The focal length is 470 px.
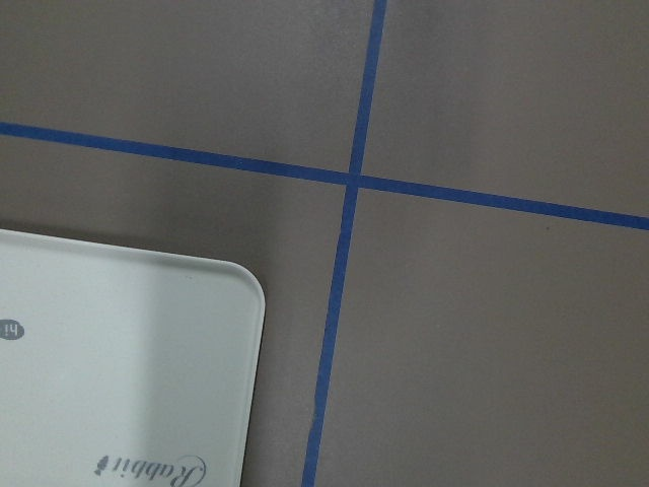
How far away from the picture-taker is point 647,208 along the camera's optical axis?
392 millimetres

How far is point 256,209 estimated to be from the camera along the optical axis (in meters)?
0.385

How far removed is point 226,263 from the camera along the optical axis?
14.88 inches

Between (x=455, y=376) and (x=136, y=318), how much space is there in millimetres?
266

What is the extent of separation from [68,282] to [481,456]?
1.204 ft

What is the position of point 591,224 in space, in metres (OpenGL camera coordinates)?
(0.223, 0.014, -0.391)

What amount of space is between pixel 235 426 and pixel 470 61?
1.174ft

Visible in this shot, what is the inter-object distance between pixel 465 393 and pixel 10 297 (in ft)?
1.247

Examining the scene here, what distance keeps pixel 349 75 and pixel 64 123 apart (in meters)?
0.237

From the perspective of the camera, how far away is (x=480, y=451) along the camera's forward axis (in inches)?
15.24

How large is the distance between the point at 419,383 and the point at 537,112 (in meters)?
0.246

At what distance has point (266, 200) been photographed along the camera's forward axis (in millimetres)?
385

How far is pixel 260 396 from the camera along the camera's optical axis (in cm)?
38.4

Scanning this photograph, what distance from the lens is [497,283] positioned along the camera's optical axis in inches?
15.31

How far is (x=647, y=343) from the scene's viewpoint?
391mm

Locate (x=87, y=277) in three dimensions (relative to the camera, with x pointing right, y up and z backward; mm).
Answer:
(-192, -29, -379)

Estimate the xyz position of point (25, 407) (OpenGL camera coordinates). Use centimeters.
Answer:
(-24.2, -13.4, -37.7)

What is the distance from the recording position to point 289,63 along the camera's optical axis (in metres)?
0.387
